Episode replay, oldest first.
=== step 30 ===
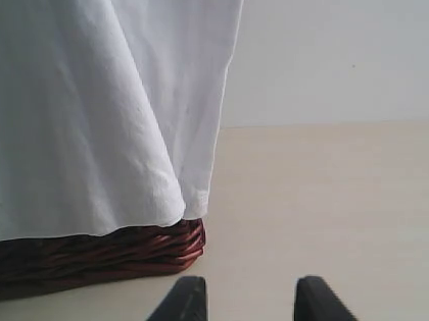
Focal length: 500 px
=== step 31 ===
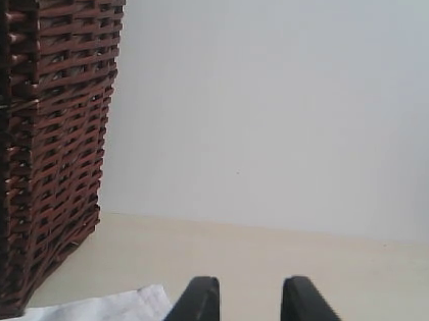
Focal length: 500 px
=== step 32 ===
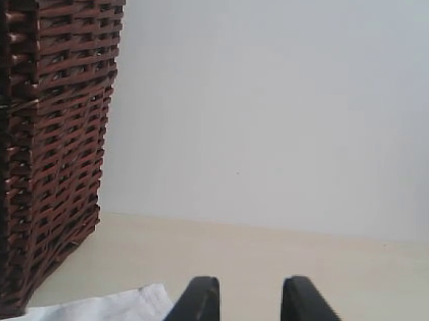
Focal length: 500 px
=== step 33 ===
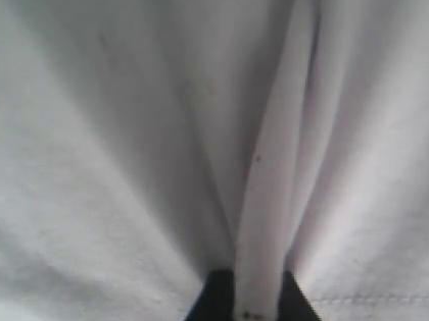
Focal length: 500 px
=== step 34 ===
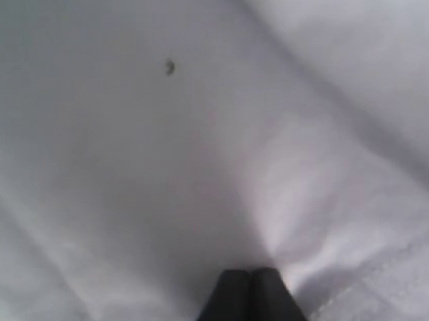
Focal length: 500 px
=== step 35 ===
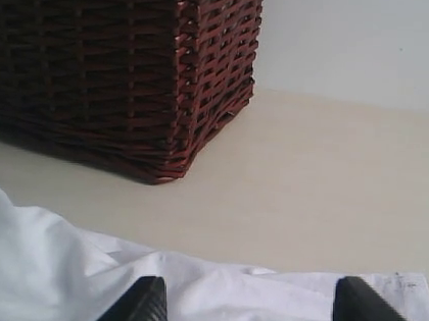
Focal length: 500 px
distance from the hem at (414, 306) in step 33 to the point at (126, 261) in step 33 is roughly 7 centimetres
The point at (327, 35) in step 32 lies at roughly 58 centimetres from the camera.
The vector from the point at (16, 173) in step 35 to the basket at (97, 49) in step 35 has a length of 14 centimetres.
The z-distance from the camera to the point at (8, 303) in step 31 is 43 centimetres.
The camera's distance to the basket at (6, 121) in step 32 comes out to 37 centimetres.
